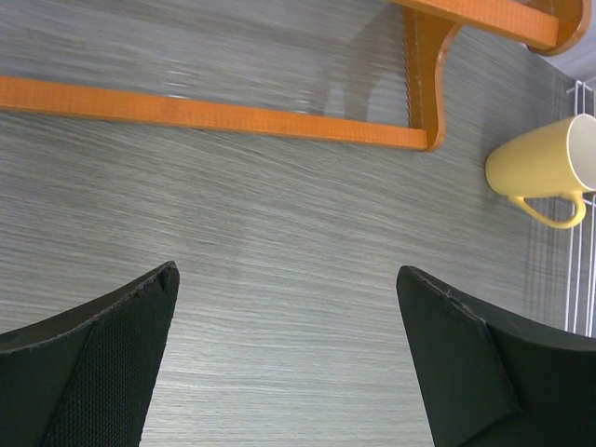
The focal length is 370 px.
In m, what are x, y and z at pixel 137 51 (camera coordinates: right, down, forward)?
(-0.128, -0.137, 0.286)

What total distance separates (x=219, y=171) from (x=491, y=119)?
0.357 meters

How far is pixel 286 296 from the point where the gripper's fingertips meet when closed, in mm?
182

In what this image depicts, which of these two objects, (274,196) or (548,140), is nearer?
(274,196)

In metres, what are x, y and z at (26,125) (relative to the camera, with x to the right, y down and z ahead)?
(-0.191, -0.070, 0.253)

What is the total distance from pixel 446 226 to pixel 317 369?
215mm

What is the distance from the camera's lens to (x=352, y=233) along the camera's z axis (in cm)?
35.9

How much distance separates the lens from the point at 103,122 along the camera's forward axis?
0.897 ft

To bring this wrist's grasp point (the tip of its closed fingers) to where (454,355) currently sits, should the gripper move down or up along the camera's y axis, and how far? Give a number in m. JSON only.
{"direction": "down", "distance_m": 0.017}

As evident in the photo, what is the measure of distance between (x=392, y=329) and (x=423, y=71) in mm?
269

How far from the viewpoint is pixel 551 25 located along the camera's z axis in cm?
25.6

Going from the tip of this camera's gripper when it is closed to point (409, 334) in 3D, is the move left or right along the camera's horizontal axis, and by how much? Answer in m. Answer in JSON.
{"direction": "right", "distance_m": 0.044}

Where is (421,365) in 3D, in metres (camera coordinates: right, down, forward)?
(0.042, 0.047, 0.123)

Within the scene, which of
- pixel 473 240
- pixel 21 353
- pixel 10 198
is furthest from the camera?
pixel 473 240

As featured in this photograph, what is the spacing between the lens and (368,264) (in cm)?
36.5

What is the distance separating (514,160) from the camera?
1.332 feet

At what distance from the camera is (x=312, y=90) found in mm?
349

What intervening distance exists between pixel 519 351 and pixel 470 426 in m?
0.032

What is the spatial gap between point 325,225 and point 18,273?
0.789 feet

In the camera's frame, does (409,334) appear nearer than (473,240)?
Yes

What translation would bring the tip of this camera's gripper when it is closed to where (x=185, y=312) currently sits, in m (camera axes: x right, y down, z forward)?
(-0.086, 0.050, 0.139)

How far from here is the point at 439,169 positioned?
0.415 meters

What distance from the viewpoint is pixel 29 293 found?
24.7cm

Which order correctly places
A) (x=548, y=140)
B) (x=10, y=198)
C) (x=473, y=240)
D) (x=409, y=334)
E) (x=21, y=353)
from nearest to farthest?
(x=21, y=353) → (x=409, y=334) → (x=10, y=198) → (x=548, y=140) → (x=473, y=240)

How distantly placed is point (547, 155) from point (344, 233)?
225 mm

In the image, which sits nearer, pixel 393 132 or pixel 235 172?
pixel 235 172

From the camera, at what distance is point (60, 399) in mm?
73
